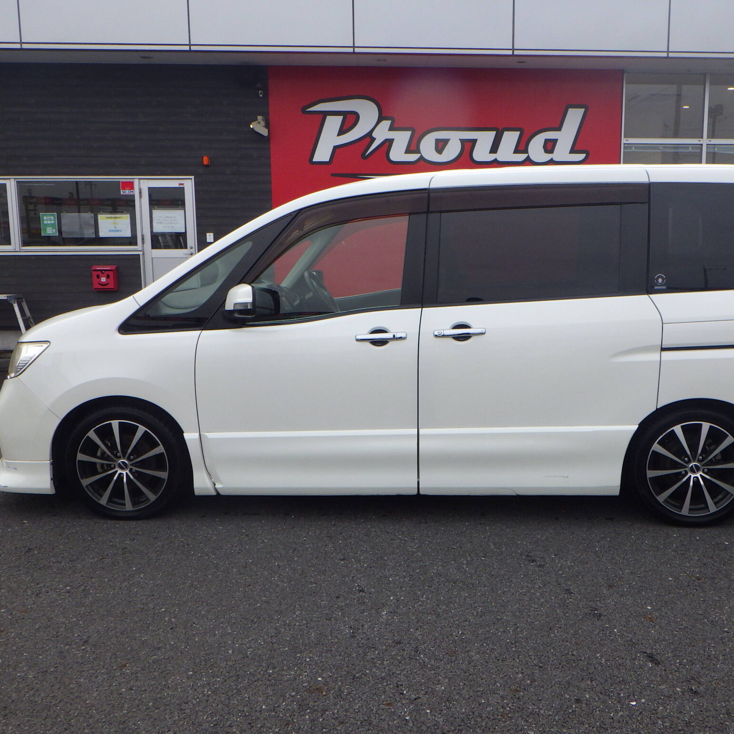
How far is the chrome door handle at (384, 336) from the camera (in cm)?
384.8
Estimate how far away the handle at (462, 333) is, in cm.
382.7
